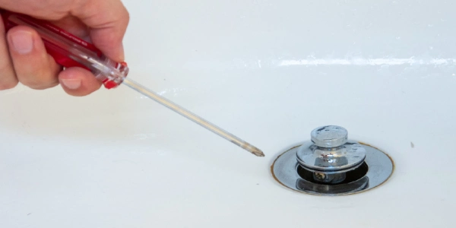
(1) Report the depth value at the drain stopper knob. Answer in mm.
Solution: Depth: 543 millimeters.
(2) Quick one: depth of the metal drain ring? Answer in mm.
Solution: I'd say 527 millimeters.
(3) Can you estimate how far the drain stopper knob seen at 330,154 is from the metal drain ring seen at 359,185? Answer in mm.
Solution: Close to 28 millimeters.
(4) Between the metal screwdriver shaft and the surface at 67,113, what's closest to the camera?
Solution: The metal screwdriver shaft is the nearer one.
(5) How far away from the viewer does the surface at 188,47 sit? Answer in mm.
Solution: Around 614 millimeters.
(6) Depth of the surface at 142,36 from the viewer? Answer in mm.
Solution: It's roughly 614 millimeters from the lens.
